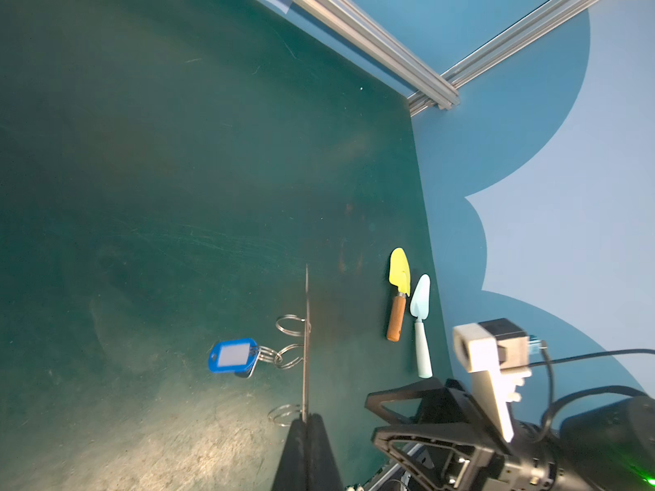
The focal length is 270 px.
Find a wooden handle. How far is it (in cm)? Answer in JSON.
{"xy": [399, 300], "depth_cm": 52.0}
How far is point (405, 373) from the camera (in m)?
0.539
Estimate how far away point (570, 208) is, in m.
0.525
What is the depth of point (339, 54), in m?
0.529
